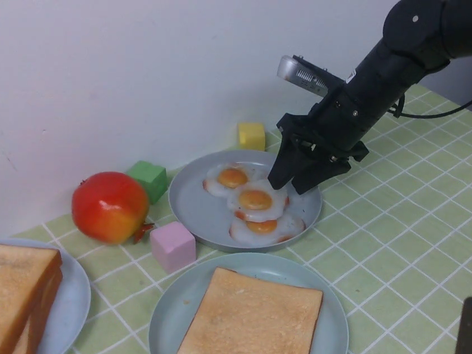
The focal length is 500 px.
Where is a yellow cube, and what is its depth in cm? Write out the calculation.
Pixel: (252, 135)
Endpoints: (237, 136), (265, 136)
Apparent span = 265 - 237 = 28 px
Physical span ~ 4.0 cm
Depth = focal length * physical span / apparent span = 500 * 4.0 / 28 = 71.4 cm
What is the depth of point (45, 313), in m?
0.479
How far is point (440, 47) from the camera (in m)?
0.481
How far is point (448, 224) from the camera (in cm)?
70.1
